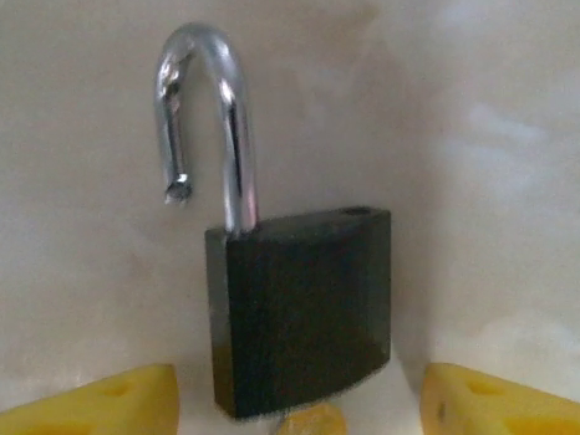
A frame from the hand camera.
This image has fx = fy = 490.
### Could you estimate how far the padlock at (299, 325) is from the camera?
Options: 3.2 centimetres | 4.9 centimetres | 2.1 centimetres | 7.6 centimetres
7.6 centimetres

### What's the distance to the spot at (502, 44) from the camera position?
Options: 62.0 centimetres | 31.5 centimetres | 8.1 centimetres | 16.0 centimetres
8.1 centimetres

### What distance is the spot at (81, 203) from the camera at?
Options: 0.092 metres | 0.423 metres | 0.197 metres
0.092 metres

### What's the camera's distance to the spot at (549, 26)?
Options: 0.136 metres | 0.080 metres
0.080 metres

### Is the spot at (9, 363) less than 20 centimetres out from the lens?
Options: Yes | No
Yes

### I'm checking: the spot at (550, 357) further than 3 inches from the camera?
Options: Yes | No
Yes

